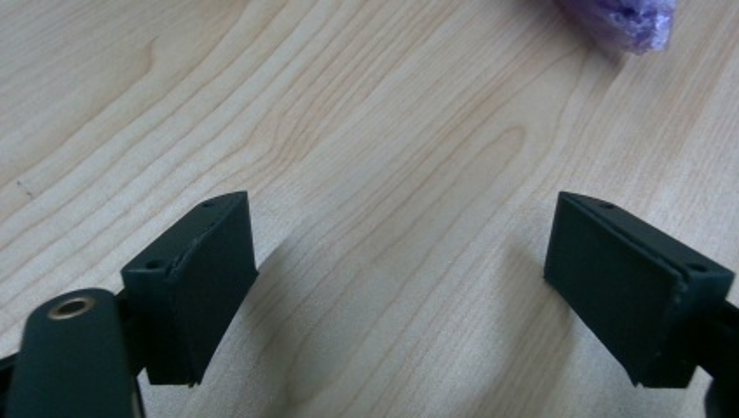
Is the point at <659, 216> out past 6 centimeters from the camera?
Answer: Yes
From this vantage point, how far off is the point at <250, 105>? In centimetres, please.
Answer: 13.0
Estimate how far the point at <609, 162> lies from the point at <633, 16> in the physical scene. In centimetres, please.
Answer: 4.8
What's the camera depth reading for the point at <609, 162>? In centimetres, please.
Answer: 11.6
